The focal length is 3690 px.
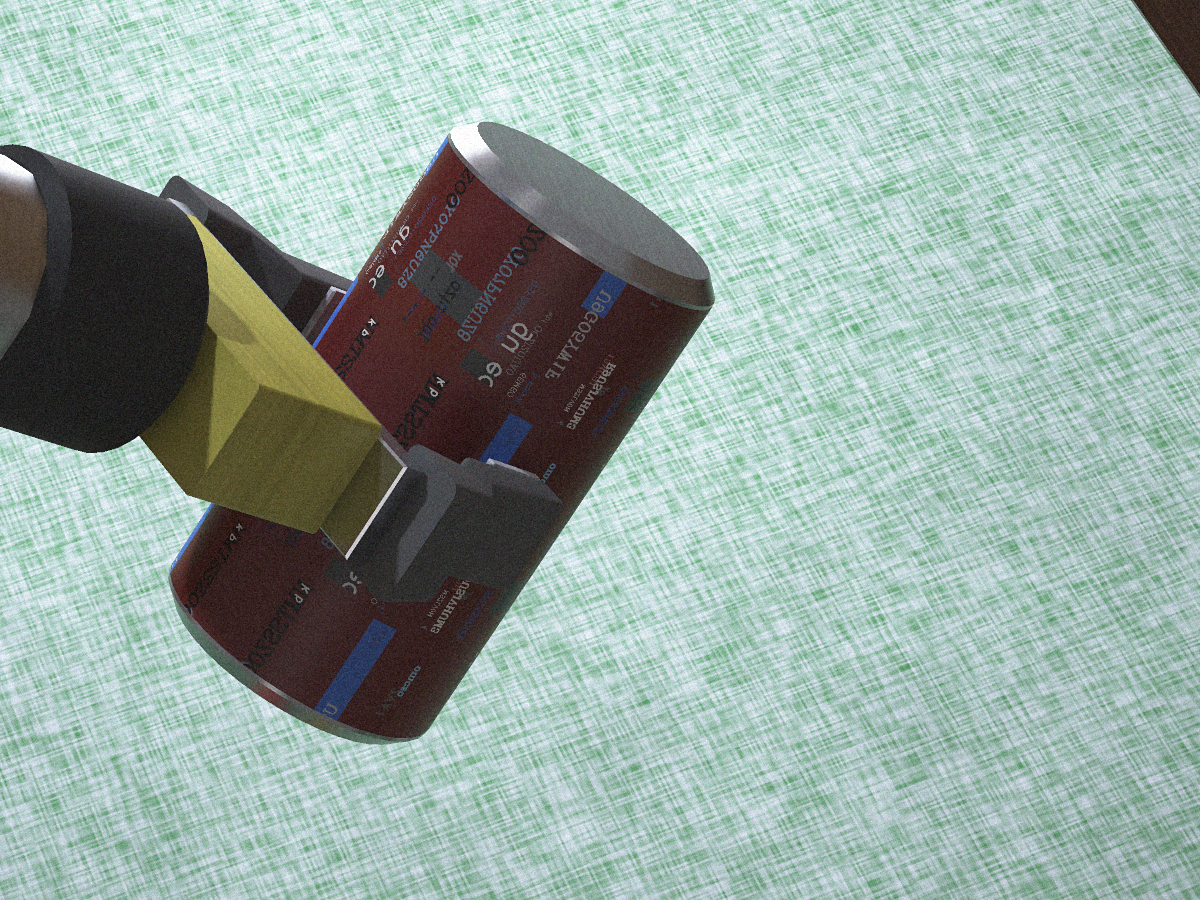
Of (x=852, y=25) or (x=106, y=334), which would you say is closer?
(x=106, y=334)

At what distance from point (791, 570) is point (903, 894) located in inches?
4.79

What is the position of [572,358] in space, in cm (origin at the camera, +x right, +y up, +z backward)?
(-0.6, 1.9, -75.0)

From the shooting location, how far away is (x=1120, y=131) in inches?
50.65

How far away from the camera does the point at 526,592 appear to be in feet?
3.833

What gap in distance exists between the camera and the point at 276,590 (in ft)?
2.513

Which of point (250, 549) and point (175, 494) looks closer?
point (250, 549)

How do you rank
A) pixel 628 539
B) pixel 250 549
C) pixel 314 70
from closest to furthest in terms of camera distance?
pixel 250 549, pixel 628 539, pixel 314 70

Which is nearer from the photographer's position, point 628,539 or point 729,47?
point 628,539

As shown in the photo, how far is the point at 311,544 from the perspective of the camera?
2.502 ft

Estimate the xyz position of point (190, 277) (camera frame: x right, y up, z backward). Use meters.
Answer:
(-0.078, 0.033, -0.704)

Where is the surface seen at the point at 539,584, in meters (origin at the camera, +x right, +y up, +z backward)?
(-0.019, -0.043, -1.170)

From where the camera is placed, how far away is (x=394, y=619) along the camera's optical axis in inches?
30.15

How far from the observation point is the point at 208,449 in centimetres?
70.0

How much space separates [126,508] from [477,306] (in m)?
0.460

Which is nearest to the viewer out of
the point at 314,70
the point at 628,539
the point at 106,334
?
the point at 106,334

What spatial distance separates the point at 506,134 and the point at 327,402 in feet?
0.313

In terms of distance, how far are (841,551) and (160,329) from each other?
0.510 metres

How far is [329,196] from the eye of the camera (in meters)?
1.267

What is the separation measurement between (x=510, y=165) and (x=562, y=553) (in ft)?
1.423

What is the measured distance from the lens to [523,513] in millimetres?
746

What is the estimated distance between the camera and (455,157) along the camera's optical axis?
2.484 feet

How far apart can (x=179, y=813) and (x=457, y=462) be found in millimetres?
392
